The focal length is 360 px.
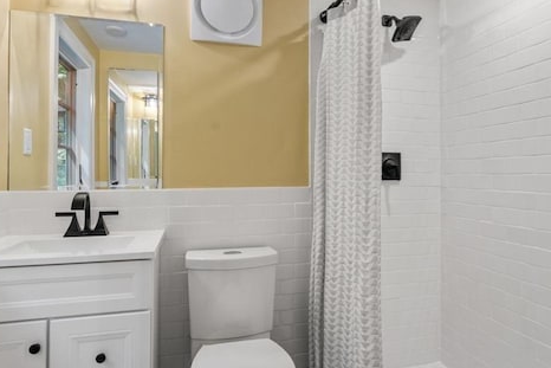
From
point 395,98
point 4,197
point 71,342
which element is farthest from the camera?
point 395,98

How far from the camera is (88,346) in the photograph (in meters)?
1.20

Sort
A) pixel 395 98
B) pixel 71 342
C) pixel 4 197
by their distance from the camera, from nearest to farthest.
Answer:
pixel 71 342, pixel 4 197, pixel 395 98

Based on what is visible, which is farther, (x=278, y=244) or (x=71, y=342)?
(x=278, y=244)

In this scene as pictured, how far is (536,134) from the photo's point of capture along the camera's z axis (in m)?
1.55

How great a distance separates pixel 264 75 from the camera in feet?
6.33

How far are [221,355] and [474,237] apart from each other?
1.42 metres

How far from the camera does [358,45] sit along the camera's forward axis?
154 centimetres

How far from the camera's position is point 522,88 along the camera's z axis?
1.63 metres

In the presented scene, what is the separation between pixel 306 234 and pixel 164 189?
0.78 metres

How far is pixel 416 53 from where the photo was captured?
2.13 m

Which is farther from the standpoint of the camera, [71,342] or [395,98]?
[395,98]

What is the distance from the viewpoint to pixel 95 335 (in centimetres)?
120

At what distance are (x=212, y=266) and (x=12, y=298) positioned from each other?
27.8 inches

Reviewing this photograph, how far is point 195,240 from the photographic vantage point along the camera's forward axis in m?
1.82

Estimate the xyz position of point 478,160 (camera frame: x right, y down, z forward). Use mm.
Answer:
(1068, -122, 1865)

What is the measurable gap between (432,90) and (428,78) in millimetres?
72

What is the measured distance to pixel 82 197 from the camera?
5.18ft

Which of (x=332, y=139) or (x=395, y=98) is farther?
(x=395, y=98)

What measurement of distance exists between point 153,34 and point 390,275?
1.80 m

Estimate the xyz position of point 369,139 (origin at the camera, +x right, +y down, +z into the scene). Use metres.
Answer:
(0.39, -0.18, 1.47)

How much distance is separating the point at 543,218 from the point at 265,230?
4.18 feet

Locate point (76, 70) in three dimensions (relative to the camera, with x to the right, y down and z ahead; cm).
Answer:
(-94, -53, 176)
